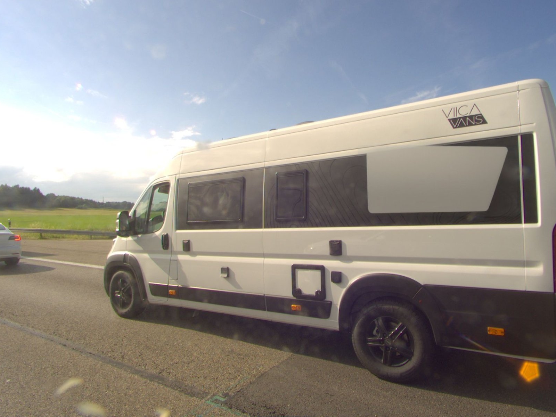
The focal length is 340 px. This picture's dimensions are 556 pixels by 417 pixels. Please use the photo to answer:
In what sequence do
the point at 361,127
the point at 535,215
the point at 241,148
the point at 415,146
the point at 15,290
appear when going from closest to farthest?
the point at 535,215
the point at 415,146
the point at 361,127
the point at 241,148
the point at 15,290

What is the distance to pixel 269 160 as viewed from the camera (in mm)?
3863

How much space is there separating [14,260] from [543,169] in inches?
544

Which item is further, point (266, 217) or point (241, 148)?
point (241, 148)

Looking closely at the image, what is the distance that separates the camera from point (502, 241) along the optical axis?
2590 mm

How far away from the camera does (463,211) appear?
2.75m

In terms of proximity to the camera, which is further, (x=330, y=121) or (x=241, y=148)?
(x=241, y=148)

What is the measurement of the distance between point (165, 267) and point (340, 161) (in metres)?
2.78

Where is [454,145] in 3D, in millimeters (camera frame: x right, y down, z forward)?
(1476, -509, 2838)

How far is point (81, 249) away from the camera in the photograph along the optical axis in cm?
1622

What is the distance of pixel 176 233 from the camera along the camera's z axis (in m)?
4.56

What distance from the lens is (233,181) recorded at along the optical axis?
161 inches

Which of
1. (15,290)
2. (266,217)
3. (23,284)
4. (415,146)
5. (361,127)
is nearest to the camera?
(415,146)

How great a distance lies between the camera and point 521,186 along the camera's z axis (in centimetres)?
252

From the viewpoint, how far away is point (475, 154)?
8.92ft

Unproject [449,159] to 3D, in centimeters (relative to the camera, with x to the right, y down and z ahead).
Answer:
(140, -38, 276)

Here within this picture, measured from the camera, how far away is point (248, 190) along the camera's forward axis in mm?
3913

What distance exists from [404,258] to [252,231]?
5.54 feet

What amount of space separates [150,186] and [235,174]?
63.2 inches

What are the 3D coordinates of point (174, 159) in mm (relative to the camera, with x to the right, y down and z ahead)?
(-1434, -650, 4781)

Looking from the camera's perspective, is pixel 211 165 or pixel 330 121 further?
pixel 211 165

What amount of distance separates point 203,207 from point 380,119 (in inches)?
105

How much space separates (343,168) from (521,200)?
147 centimetres
